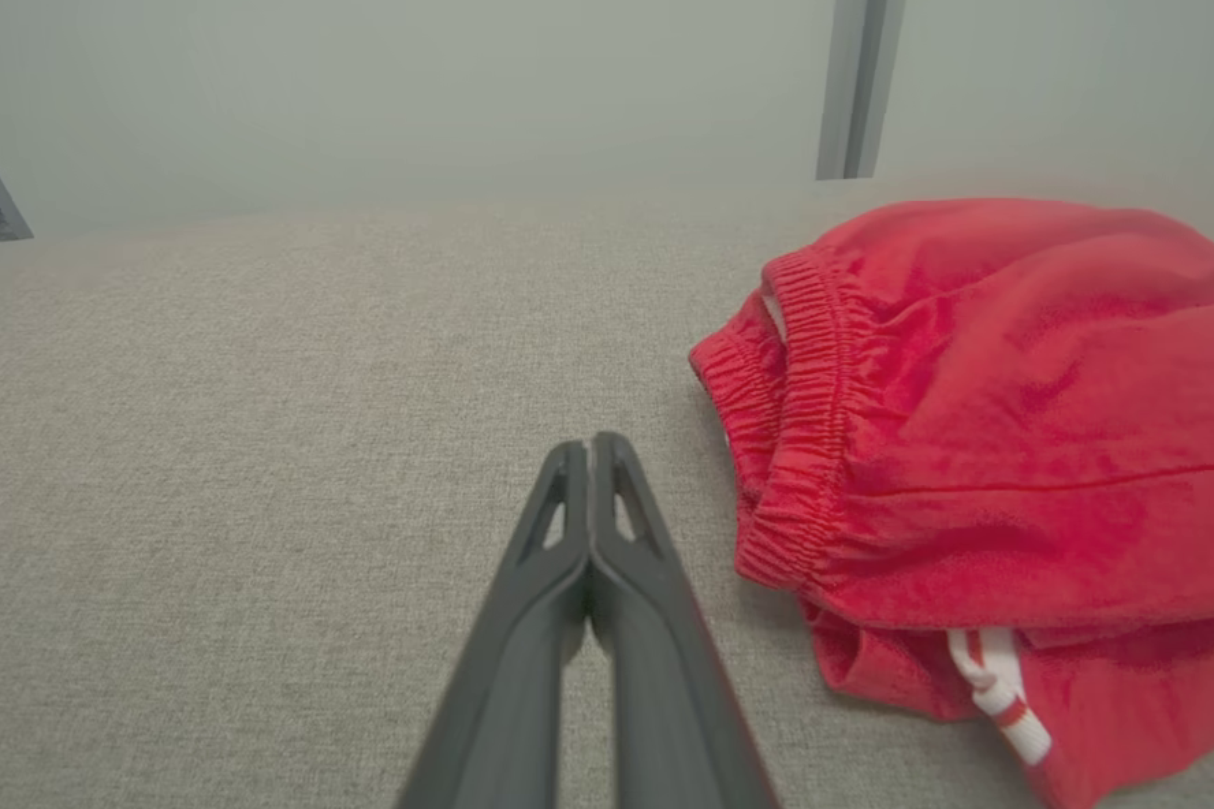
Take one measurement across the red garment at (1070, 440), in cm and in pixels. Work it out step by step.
Actual span ≈ 17.0 cm
Endpoints: (986, 199), (1184, 766)
Span in pixels = √((1184 - 986)² + (766 - 199)²) = 601 px
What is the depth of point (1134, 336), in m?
0.173
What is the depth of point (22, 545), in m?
0.225
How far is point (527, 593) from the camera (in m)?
0.075
